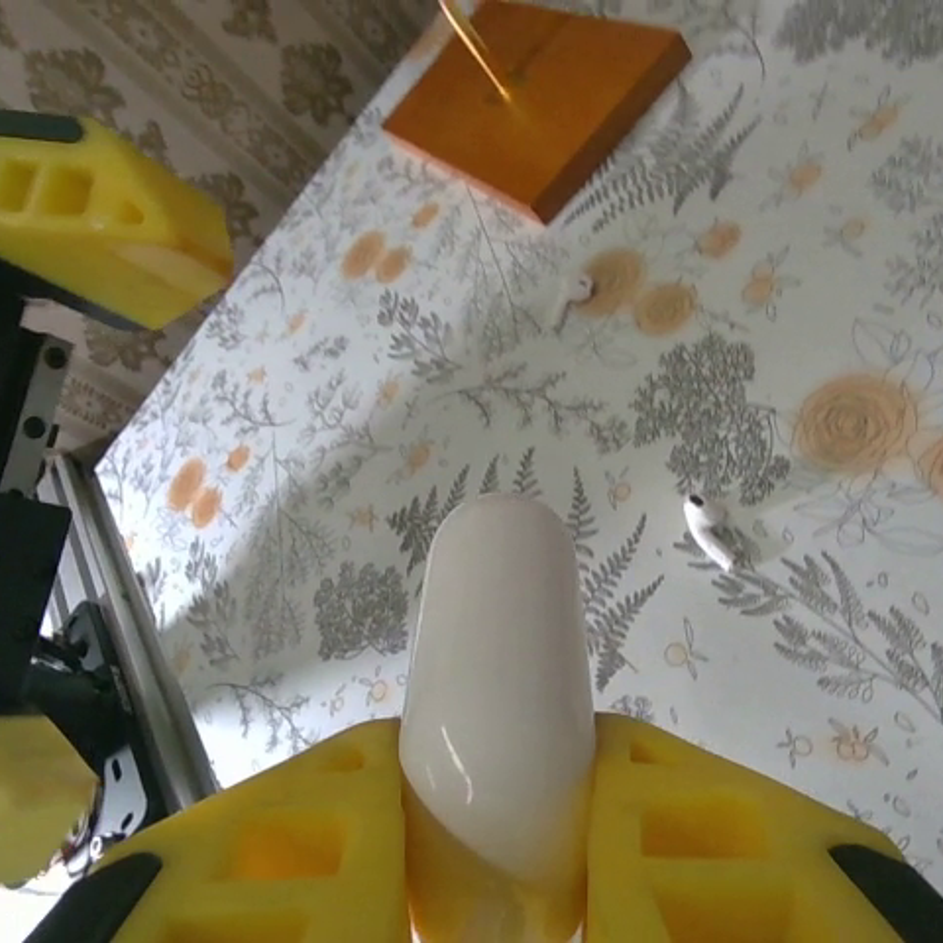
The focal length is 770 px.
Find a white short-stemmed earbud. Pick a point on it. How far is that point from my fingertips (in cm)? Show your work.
Where the fingertips would meet: at (492, 763), depth ≈ 9.3 cm
White short-stemmed earbud: at (706, 515), depth ≈ 28.0 cm
Ahead = object depth − fingertip depth = 28.0 − 9.3 = 18.7 cm
Right of the fingertips ≈ 8.0 cm
Down from the fingertips ≈ -1.9 cm
Total distance = √(ahead² + right² + down²) = √(18.7² + 8.0² + (-1.9)²) = 20.4 cm
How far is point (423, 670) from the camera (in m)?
0.09
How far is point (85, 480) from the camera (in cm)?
65.8
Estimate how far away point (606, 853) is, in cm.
6.5
